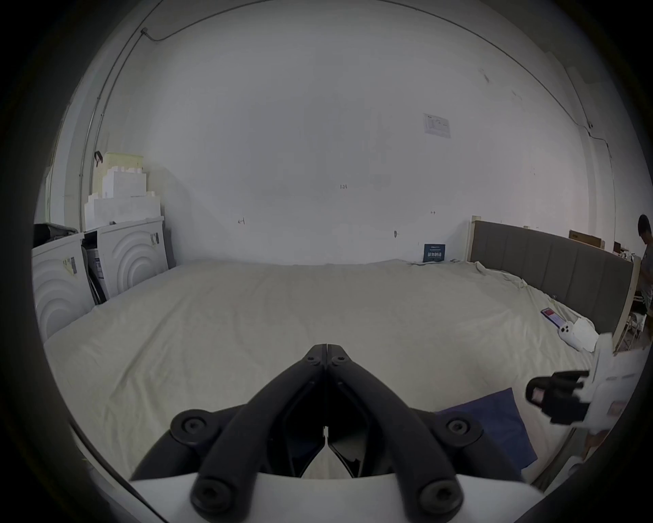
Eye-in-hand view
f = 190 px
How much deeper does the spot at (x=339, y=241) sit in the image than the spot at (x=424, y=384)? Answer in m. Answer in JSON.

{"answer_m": 0.870}

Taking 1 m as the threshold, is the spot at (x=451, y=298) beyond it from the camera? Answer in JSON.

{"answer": false}

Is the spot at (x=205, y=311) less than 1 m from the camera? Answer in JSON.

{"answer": true}

